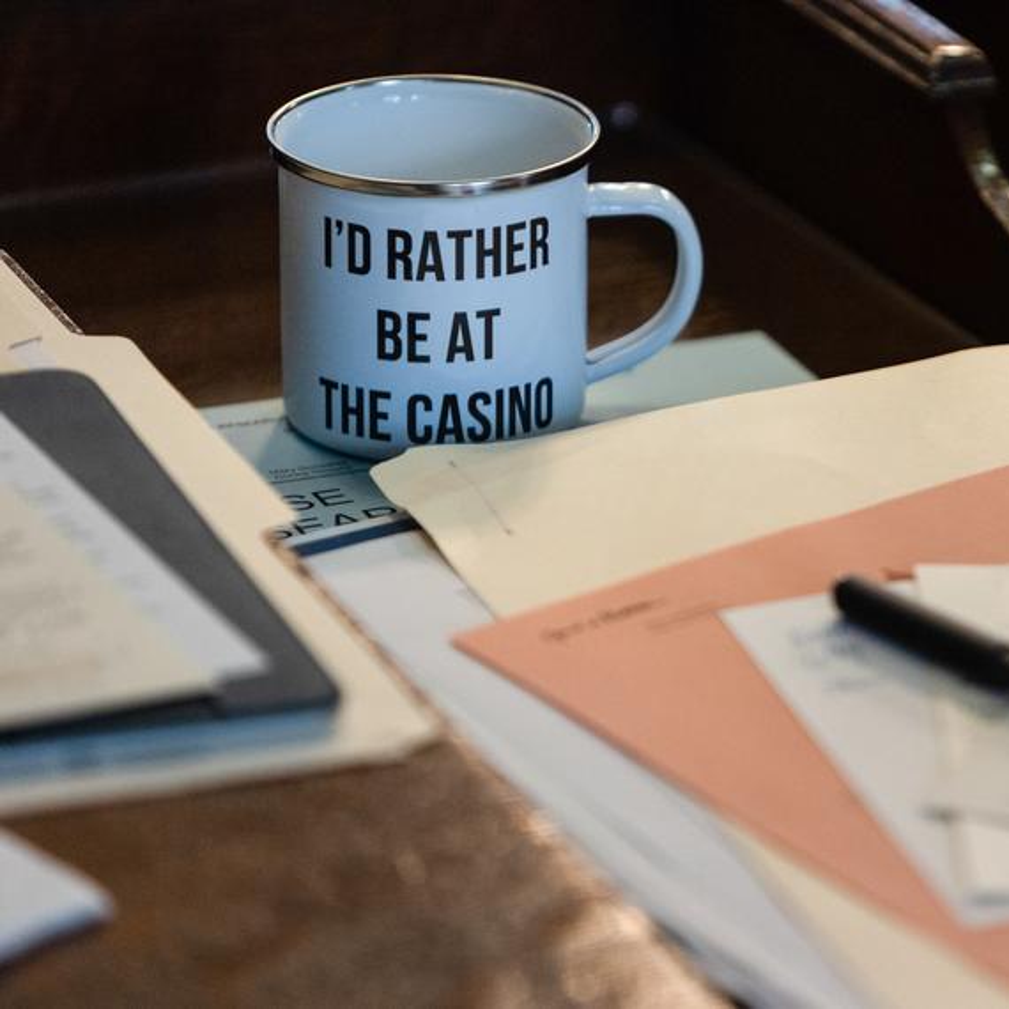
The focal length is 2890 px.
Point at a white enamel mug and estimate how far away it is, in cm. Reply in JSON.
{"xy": [448, 262], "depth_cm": 80.7}
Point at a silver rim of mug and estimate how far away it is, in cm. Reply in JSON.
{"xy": [431, 188], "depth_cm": 79.6}
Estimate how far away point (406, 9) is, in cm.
106.6
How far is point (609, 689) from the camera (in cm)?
70.2
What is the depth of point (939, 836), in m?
0.655
